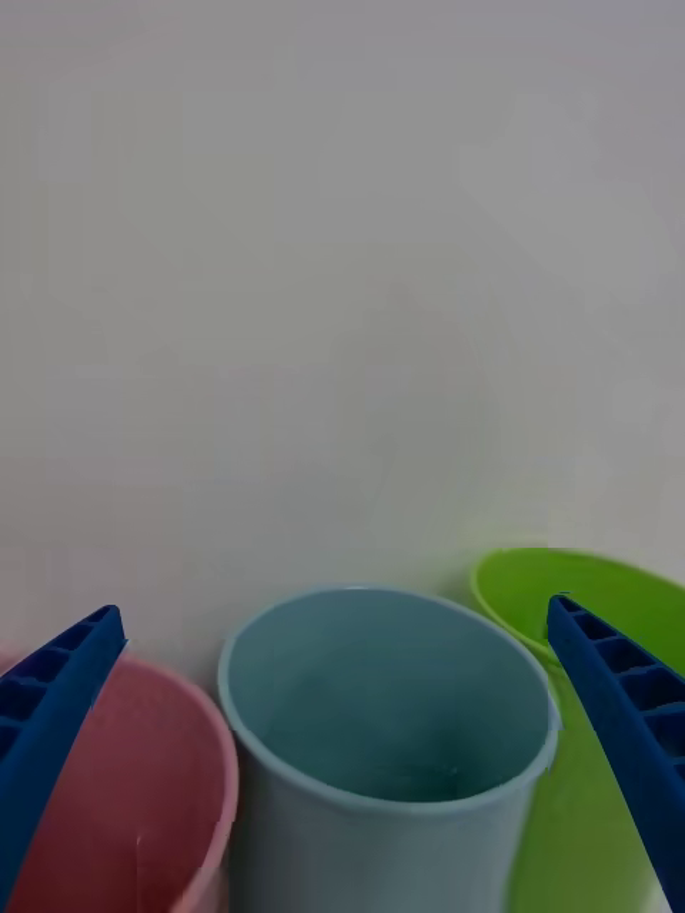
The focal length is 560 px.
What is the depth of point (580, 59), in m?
0.345
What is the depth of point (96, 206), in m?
0.241
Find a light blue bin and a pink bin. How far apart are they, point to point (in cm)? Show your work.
Light blue bin: pixel (364, 749), depth ~ 36.7 cm
Pink bin: pixel (150, 796), depth ~ 27.1 cm
Gap in the image plane ~ 11.2 cm
Depth gap = 36.7 - 27.1 = 9.6 cm
Distance = sqrt(gap in the image plane**2 + depth gap**2) = sqrt(11.2**2 + 9.6**2) = 14.8 cm
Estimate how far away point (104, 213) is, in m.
0.243
